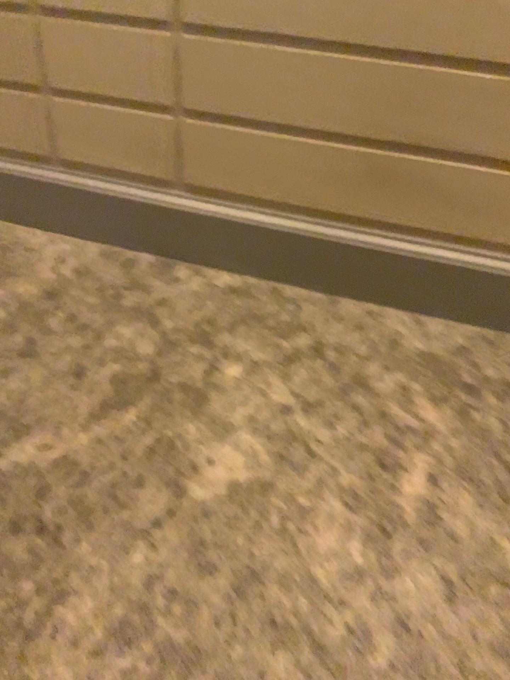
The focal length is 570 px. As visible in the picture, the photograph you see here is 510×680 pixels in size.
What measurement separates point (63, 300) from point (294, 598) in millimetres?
1463

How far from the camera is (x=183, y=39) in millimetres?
2094

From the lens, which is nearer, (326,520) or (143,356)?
(326,520)

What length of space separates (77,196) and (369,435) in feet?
5.55

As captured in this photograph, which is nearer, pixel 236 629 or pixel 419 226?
pixel 236 629

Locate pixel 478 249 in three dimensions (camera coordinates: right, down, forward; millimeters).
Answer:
(864, -320, 2191)

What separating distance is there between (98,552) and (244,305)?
1.18 metres

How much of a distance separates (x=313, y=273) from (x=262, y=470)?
104cm

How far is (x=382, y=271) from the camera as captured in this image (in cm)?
233

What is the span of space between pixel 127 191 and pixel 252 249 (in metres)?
0.61

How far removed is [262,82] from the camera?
6.89ft

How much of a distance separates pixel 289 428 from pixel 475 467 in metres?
0.57

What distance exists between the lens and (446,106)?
6.43ft

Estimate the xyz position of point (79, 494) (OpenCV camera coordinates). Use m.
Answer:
(-0.47, 0.43, 1.53)

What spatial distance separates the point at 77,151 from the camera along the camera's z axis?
2.50 metres

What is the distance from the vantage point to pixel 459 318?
7.60ft

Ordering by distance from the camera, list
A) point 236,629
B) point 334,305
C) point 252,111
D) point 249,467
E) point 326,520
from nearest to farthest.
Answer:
point 236,629 → point 326,520 → point 249,467 → point 252,111 → point 334,305

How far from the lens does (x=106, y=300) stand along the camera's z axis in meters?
2.28

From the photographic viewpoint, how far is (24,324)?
211 cm

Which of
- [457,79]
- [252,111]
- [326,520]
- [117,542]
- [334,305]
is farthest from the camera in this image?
[334,305]

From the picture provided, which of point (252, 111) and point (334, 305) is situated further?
point (334, 305)

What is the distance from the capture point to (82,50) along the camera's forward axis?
7.33 ft

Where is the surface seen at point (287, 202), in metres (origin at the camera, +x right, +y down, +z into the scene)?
(0.14, -0.54, 2.34)
